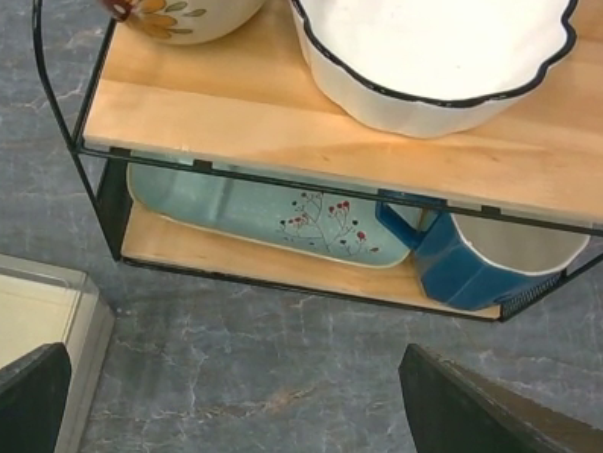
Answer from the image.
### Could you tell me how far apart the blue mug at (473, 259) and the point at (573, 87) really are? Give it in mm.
About 106 millimetres

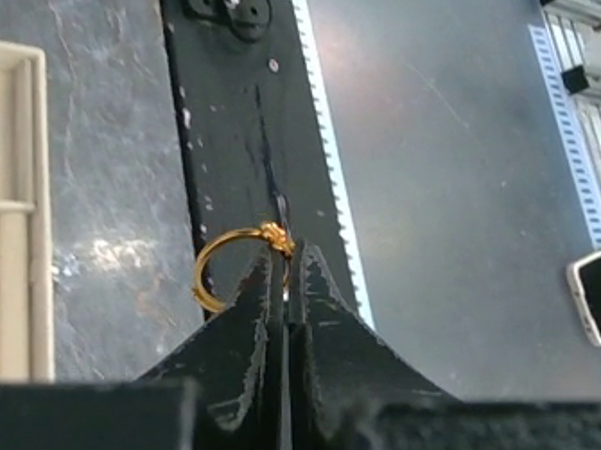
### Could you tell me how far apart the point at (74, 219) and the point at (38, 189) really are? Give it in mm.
About 38 millimetres

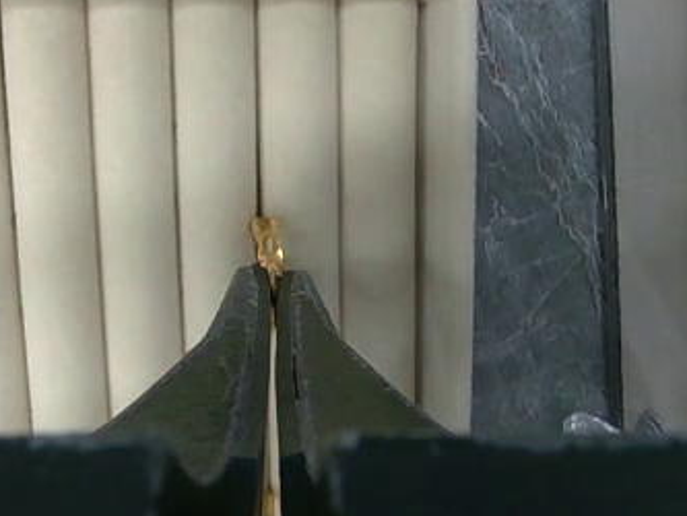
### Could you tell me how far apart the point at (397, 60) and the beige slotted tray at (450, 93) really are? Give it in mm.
About 12 millimetres

